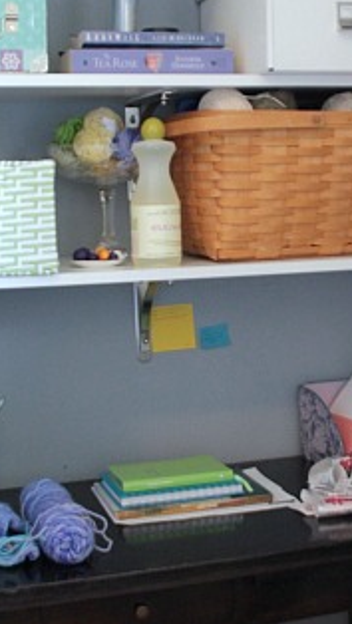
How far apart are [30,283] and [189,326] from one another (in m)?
0.48

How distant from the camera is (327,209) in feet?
6.57

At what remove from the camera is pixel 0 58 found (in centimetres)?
184

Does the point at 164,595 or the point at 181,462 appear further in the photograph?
the point at 181,462

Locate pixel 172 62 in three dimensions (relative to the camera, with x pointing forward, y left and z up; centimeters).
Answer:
(192, 1, 42)

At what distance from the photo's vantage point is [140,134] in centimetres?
204

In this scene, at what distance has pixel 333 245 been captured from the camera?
2.03 metres

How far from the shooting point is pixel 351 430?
87.3 inches

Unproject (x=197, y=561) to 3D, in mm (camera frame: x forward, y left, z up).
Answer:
(1736, -33, -373)

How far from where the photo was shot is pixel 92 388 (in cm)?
224

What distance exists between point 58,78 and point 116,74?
103 millimetres

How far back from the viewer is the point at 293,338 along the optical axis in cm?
235

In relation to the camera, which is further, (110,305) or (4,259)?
(110,305)

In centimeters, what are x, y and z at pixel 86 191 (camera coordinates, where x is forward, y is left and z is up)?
(219, 17, 23)

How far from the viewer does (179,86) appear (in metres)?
1.91

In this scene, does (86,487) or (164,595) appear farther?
(86,487)

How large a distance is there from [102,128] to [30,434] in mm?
607

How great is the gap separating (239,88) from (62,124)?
13.0 inches

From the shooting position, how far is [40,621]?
1711 mm

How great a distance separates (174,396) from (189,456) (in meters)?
0.12

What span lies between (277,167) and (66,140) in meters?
0.37
